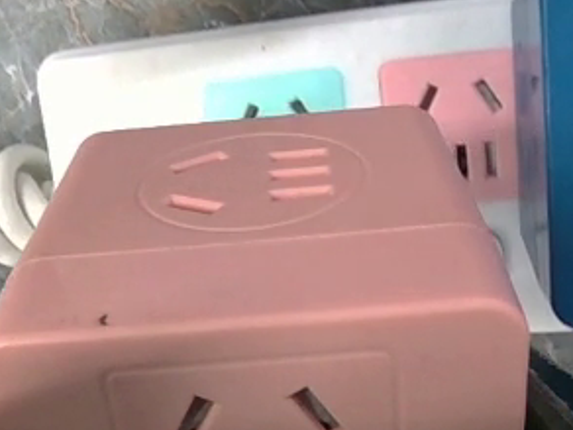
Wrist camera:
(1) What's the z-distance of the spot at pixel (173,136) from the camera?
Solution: about 0.133 m
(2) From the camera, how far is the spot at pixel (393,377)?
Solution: about 0.089 m
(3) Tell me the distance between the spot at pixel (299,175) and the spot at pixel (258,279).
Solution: about 0.027 m
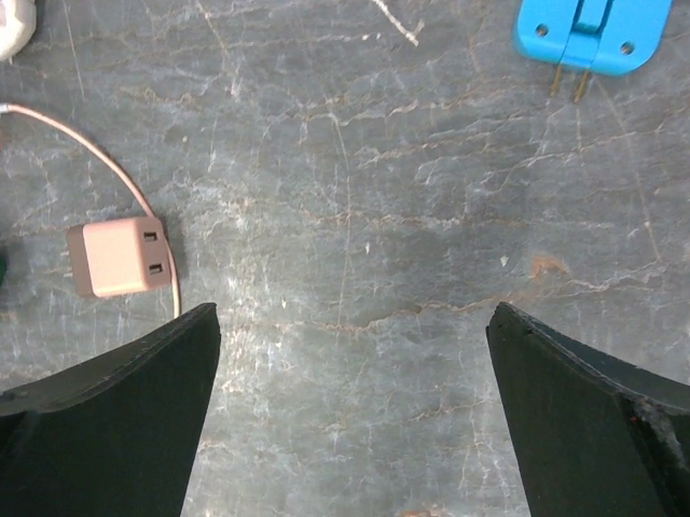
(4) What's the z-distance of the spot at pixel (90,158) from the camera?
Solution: about 0.279 m
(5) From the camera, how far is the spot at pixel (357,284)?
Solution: about 0.258 m
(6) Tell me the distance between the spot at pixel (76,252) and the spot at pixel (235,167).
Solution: about 0.098 m
